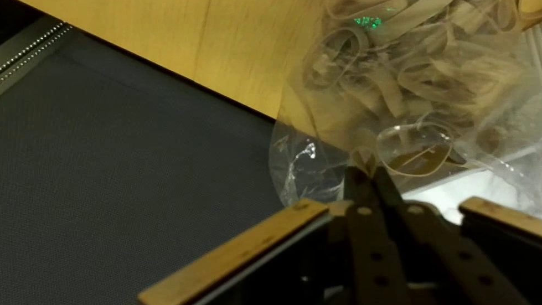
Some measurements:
(1) Find the distance between the point at (x=204, y=190) and the camera. Answer in millimeters.
Solution: approximately 512 millimeters
(2) How far does the camera sit from the point at (x=104, y=77) (millimeters)?
Solution: approximately 558 millimeters
(3) How much depth separates the point at (x=538, y=47) from the point at (x=95, y=208) (millimeters)?
Solution: approximately 140 millimeters
(4) If I'm looking through this camera, how far away is the point at (x=89, y=29) (millimeters)?
Solution: approximately 523 millimeters
